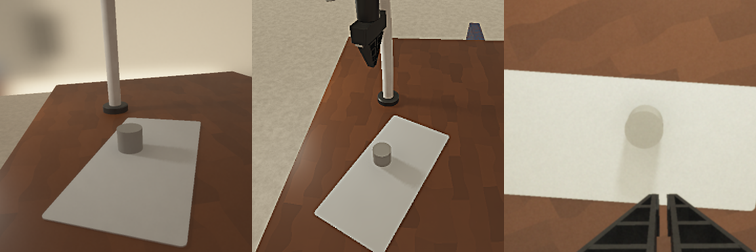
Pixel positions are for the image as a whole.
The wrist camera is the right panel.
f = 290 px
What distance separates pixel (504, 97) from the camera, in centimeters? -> 51.3 centimeters
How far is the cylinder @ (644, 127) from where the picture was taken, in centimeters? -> 44.6 centimeters
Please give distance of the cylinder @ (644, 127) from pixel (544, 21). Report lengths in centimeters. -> 23.4 centimeters
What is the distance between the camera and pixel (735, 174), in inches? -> 19.9 inches
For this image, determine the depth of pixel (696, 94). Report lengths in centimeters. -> 47.8 centimeters
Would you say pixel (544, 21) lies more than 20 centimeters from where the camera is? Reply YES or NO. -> YES
